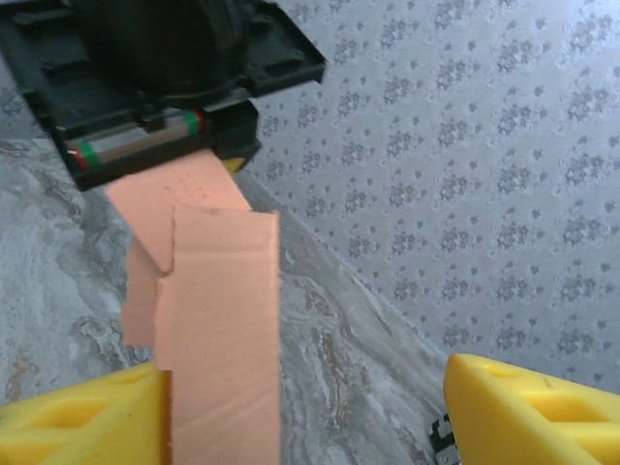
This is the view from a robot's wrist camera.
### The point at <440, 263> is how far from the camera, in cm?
~64.7 cm.

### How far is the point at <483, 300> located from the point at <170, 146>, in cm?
~61.2 cm.

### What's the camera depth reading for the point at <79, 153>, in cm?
~11.4 cm.

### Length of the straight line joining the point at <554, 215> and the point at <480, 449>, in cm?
~57.8 cm.

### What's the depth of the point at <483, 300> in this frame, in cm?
~62.4 cm.

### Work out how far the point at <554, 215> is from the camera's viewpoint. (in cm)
~55.0 cm.

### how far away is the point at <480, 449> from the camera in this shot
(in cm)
~7.6 cm.

